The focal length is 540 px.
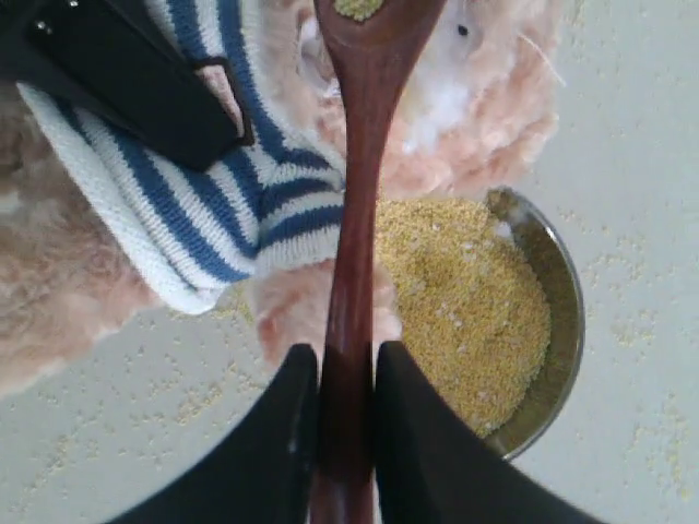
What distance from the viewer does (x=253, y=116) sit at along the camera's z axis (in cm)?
18.5

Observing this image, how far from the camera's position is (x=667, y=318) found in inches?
11.66

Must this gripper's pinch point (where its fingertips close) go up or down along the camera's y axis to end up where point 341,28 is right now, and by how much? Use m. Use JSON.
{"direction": "up", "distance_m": 0.081}

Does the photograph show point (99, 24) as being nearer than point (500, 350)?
Yes

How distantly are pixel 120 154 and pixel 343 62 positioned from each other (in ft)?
0.268

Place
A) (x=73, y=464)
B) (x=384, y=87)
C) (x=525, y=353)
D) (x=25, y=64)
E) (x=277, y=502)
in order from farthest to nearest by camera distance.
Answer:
(x=73, y=464) > (x=525, y=353) > (x=25, y=64) > (x=384, y=87) > (x=277, y=502)

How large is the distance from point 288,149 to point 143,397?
0.186m

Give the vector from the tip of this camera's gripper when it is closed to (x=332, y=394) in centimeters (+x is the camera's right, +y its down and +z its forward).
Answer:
(-0.2, -0.2, -1.9)

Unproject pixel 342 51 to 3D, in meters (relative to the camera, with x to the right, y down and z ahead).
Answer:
(-0.001, -0.044, 0.126)

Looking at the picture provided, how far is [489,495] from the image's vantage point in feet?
0.214

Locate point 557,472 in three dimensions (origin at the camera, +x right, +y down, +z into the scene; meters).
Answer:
(0.113, 0.125, 0.291)

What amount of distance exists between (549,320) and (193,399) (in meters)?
0.191

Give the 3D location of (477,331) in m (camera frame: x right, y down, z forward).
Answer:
(0.062, 0.044, 0.257)

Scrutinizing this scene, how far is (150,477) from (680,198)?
1.076 feet

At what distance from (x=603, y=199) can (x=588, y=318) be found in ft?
0.219

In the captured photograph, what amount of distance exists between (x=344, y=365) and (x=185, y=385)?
0.726 feet

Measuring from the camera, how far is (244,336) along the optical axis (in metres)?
0.300

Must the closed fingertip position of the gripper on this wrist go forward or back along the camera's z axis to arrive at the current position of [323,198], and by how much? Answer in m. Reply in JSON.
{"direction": "forward", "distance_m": 0.072}

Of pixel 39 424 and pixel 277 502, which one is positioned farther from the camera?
pixel 39 424

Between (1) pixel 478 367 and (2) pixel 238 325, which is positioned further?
(2) pixel 238 325

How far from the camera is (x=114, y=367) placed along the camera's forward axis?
29.9 cm

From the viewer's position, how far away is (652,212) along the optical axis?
0.301 metres

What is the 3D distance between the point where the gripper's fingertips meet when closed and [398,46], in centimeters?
7.8

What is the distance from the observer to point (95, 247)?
0.569ft

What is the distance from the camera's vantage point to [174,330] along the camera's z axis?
0.301 metres

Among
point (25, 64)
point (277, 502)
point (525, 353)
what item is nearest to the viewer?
point (277, 502)

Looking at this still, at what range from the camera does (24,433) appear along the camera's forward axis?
296 mm
